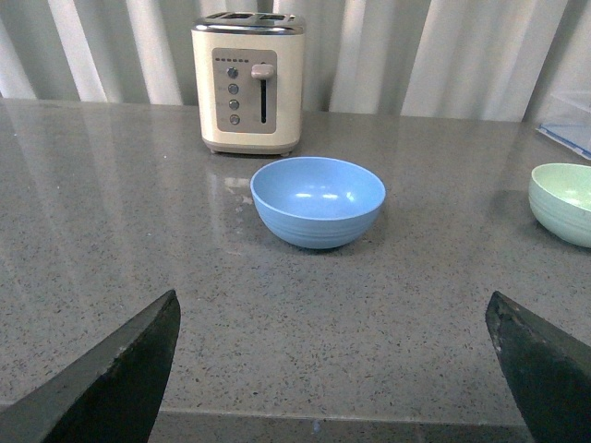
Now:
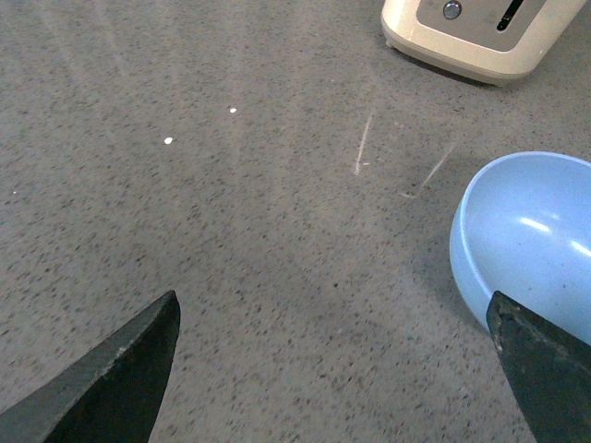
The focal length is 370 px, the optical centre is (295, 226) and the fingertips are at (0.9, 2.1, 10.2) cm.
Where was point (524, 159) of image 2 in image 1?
[279, 164]
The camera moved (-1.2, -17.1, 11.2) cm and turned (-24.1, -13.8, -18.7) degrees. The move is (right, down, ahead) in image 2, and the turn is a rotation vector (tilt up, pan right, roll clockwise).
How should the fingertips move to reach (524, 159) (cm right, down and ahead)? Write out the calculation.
In image 1: (279, 164)
Lens distortion: small
Without the rotation = (279, 164) rotated by (24.1, 13.8, 18.7) degrees = (429, -8)
Disparity in y = -8 − 159 = -167 px
Pixels from centre = -8 − 226 = -234 px
Depth = (focal length × move down − pixels from centre × move ahead) ÷ disparity = (370 × (-17.1) − (-234) × 11.2) ÷ (-167) = (-6327 − (-2620.8)) ÷ (-167) = -3706.2 ÷ (-167) = 22.2 cm
Right of the camera ≈ 14.0 cm
Down from the camera ≈ -4.1 cm
Offset = (right, down, depth) − fingertips = (14.0, -4.1, 22.2) − (0.9, 2.1, 10.2) = (13.1, -6.2, 12.0) cm
Would the fingertips close on that exact spot? no
